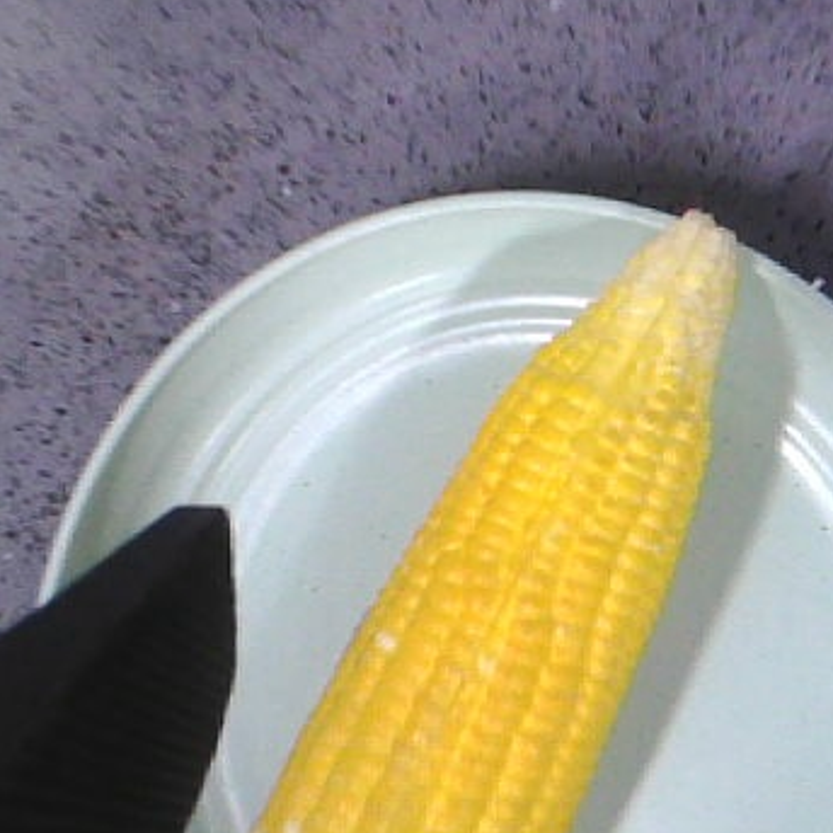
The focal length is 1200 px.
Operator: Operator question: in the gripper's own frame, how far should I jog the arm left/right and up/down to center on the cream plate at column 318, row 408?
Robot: left 2.1 inches; down 1.5 inches
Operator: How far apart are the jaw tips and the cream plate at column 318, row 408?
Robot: 5.5 inches
